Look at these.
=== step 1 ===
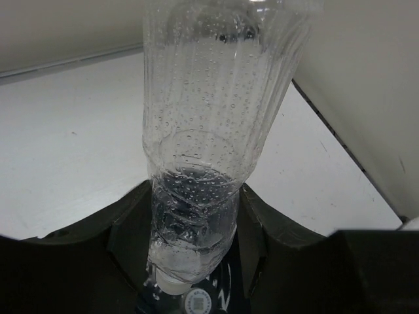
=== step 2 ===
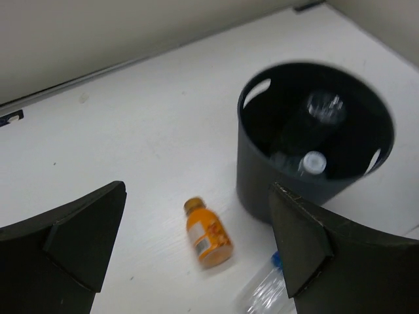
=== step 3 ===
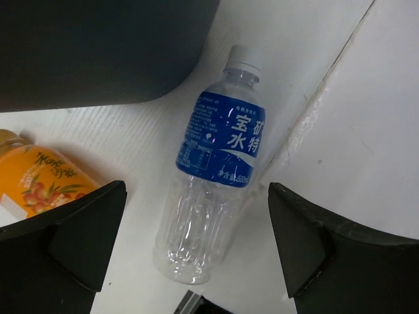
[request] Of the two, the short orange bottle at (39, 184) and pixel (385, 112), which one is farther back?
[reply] pixel (385, 112)
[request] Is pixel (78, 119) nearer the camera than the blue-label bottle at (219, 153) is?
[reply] no
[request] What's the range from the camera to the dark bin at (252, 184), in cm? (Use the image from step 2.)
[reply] 38.1 cm
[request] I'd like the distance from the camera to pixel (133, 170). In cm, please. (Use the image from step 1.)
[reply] 52.7 cm
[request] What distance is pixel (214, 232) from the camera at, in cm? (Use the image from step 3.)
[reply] 27.5 cm
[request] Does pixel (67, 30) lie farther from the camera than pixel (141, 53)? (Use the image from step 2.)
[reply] no
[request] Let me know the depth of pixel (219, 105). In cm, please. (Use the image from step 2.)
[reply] 64.4 cm
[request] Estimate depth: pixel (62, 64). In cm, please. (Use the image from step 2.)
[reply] 68.4 cm
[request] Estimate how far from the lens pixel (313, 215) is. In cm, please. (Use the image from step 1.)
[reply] 57.7 cm
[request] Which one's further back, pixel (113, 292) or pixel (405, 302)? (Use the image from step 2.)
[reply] pixel (113, 292)
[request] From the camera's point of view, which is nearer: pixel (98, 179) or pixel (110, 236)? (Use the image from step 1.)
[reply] pixel (110, 236)
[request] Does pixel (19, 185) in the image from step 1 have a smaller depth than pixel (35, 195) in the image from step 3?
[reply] no
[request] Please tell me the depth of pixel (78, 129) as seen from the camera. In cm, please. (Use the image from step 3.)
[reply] 25.4 cm
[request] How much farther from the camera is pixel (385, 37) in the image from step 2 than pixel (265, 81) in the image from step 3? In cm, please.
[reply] 55.0 cm
